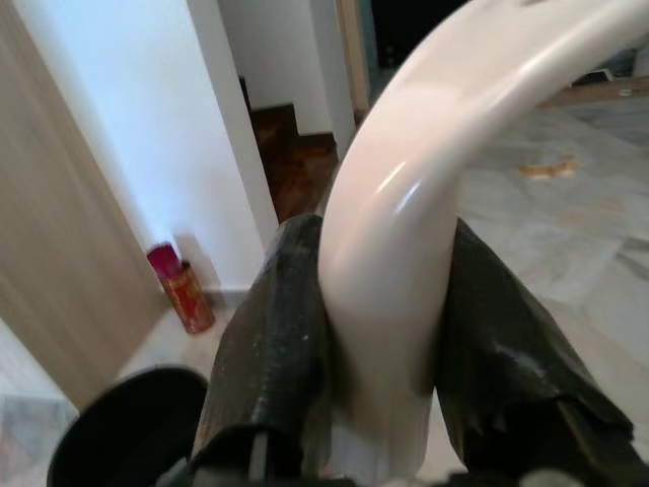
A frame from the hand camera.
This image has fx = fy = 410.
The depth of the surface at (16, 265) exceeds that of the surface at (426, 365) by 876 millimeters.
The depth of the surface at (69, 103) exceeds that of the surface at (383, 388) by 1023 millimeters.
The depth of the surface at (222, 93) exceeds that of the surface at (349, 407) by 957 millimeters.
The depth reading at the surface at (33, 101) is 1008 millimeters.
